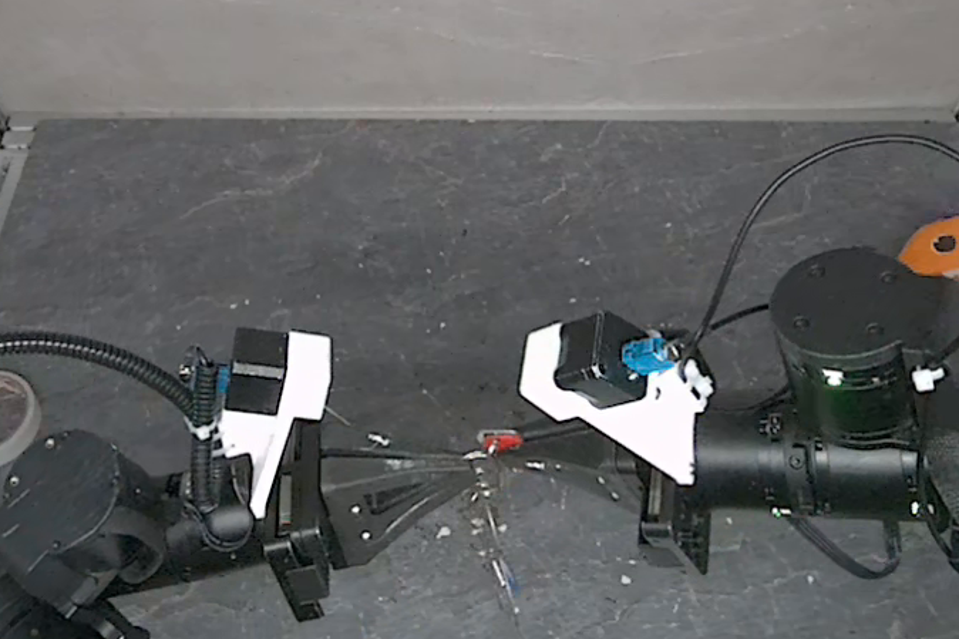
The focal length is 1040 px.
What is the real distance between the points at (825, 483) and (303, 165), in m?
0.83
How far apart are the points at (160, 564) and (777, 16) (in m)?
0.91
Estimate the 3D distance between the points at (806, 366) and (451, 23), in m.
0.82
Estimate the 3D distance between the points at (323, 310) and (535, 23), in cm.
39.6
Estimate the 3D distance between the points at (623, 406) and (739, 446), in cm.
7.4
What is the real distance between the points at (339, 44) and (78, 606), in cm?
78.9
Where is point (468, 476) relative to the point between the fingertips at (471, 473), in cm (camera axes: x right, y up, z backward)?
-0.2, 0.0, 0.4
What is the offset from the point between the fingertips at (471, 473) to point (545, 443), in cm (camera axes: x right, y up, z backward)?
3.5, 2.5, 4.0
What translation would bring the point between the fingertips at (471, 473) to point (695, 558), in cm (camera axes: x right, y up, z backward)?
10.1, -2.2, 6.8
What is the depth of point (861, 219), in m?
1.15
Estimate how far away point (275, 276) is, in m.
1.09
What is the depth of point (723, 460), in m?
0.46
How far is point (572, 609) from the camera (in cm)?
87.0
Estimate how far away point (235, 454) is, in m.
0.52
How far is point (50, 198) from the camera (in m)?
1.16
